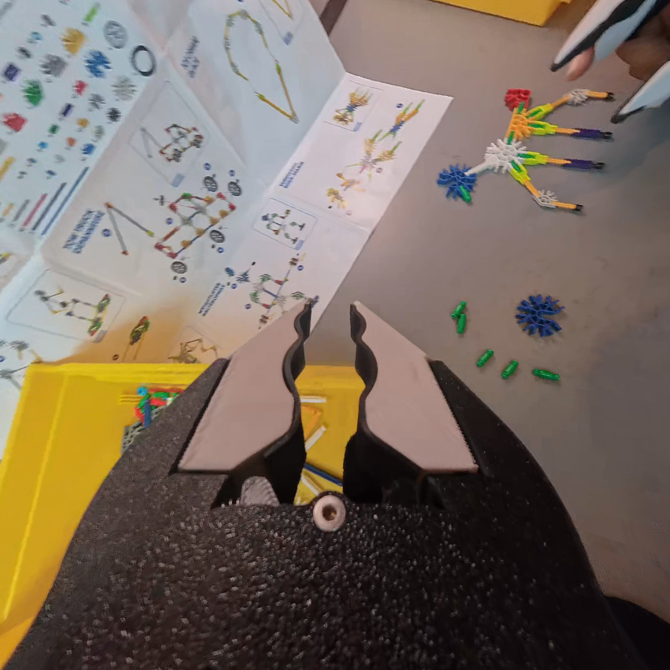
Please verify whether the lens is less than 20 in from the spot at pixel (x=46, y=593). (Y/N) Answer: Y
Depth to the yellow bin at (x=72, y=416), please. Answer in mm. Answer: approximately 259 mm
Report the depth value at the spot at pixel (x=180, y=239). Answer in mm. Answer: approximately 298 mm
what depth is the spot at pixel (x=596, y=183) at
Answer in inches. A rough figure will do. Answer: approximately 11 in
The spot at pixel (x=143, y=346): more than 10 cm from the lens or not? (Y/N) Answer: Y
